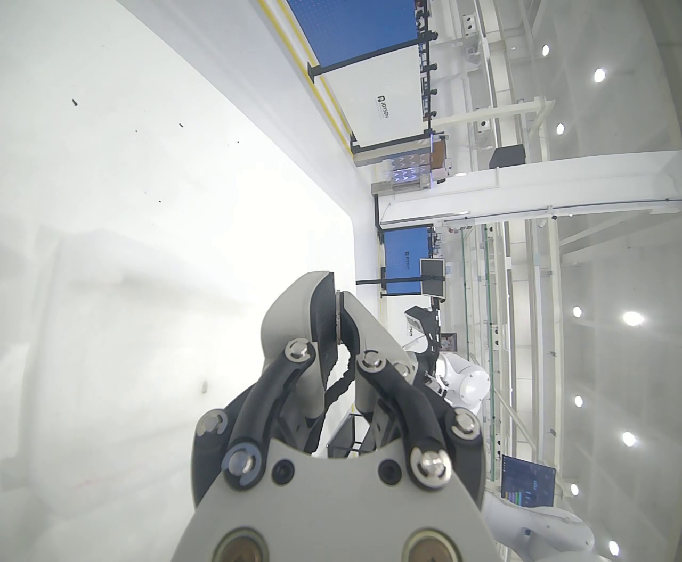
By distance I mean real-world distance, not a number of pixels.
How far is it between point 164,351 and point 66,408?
77 mm

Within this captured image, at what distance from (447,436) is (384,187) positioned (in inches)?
178.38

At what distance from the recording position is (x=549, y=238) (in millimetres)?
4295

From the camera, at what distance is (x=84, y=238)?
0.169 meters

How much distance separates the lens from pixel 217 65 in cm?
129.8

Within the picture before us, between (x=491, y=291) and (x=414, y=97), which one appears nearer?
(x=414, y=97)

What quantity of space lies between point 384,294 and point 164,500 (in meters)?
4.563

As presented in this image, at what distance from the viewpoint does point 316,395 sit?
9.6cm

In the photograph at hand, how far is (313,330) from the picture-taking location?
0.345ft

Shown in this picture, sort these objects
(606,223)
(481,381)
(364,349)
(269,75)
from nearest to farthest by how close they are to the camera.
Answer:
(364,349)
(481,381)
(269,75)
(606,223)

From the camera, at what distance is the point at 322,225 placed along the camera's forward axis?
60.3 centimetres

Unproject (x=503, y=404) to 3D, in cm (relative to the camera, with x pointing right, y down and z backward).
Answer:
(335.2, 227.0, -497.4)

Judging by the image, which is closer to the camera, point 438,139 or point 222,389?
point 222,389

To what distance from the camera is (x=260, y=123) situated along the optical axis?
1640 mm

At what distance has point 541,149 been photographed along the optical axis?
4.116 m

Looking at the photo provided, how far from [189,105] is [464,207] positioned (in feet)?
13.823

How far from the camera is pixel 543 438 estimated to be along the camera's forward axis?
14.095 feet

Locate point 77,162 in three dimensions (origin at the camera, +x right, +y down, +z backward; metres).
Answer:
(-0.184, -0.092, -0.165)

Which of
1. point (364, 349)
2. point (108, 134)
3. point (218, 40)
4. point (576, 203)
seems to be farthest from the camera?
point (576, 203)

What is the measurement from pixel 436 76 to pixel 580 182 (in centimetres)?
319.7

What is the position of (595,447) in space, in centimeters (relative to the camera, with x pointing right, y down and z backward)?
(408.2, 246.0, -358.1)

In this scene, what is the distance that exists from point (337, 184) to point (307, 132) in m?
0.727

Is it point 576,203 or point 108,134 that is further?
point 576,203
